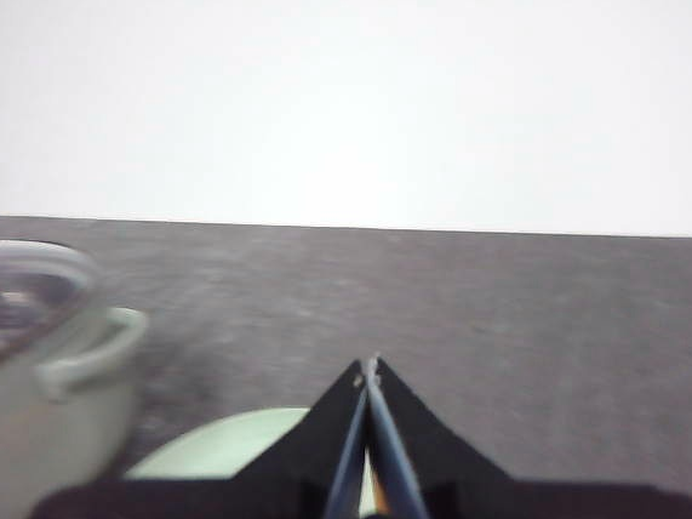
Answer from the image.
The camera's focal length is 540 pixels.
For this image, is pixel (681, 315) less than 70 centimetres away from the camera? Yes.
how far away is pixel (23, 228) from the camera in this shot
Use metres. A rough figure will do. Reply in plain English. In this image, the depth of pixel (23, 228) is roughly 0.97 metres.
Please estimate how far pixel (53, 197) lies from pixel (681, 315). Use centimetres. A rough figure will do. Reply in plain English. A string stretched from pixel (53, 197) to pixel (681, 315) would measure 99 centimetres.
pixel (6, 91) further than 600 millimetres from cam Yes.
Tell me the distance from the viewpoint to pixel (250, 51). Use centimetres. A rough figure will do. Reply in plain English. The depth of pixel (250, 51) is 79 centimetres.
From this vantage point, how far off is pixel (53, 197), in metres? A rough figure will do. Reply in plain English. The camera sees pixel (53, 197) at a depth of 1.00 metres.
